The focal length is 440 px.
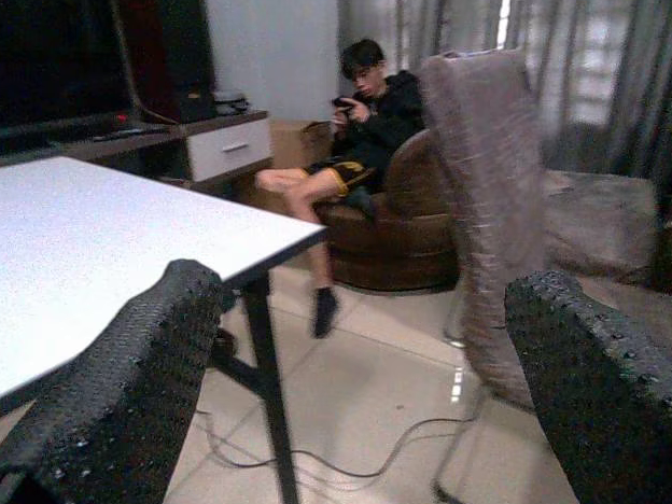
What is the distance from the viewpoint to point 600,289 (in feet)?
2.665

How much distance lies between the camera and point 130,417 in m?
0.060

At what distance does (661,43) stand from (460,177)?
4.055ft

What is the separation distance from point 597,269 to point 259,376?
721 mm

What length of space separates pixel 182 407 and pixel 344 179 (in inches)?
55.06

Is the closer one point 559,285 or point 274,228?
point 559,285

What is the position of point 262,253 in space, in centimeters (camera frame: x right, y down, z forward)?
(-7.7, 0.2, 45.4)

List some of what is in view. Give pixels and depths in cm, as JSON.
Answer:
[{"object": "table leg", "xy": [264, 392], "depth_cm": 59.8}]

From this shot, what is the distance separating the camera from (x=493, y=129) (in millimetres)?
708

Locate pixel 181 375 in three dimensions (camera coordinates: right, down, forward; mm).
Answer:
(-27, 22, 77)

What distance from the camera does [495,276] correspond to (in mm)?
664

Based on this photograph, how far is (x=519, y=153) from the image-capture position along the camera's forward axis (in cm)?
78.4

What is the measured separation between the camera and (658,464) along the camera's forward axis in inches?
2.34

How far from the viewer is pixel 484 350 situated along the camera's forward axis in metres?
0.693

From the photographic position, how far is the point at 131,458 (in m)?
0.061

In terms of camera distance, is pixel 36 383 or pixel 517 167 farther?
pixel 517 167

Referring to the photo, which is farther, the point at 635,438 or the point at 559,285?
the point at 559,285

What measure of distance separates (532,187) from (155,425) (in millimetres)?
859
